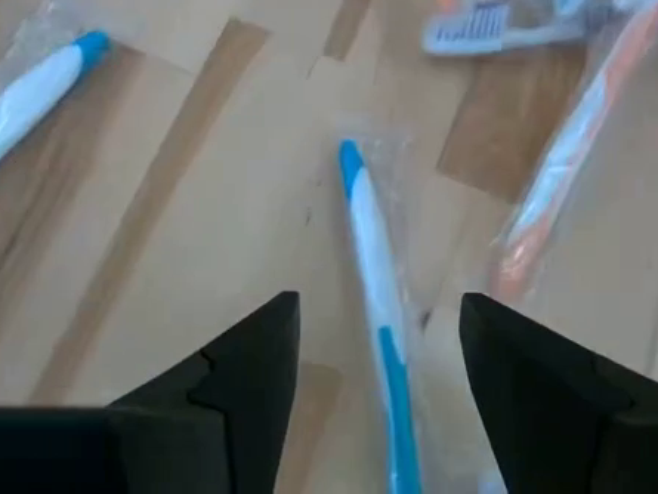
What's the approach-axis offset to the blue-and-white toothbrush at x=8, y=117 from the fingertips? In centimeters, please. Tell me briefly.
That'd be 5.1 centimeters.
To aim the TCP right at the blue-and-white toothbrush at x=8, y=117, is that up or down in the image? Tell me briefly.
Move the hand up.
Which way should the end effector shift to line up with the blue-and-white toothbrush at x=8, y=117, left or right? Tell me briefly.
Pretty sure it's left.
